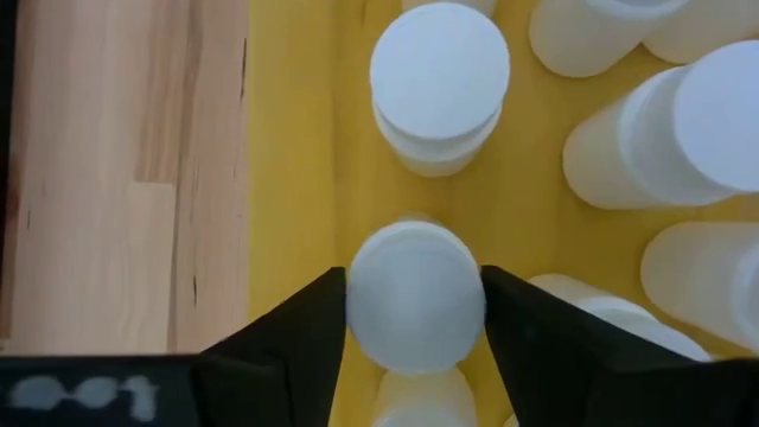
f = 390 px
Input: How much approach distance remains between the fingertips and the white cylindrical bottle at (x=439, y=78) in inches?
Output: ~0.2 inches
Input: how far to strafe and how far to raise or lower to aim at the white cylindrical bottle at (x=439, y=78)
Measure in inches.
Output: 0.2 inches to the right; 2.2 inches up
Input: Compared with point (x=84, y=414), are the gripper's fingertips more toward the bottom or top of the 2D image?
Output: top
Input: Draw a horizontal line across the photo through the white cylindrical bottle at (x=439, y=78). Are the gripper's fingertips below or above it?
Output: below
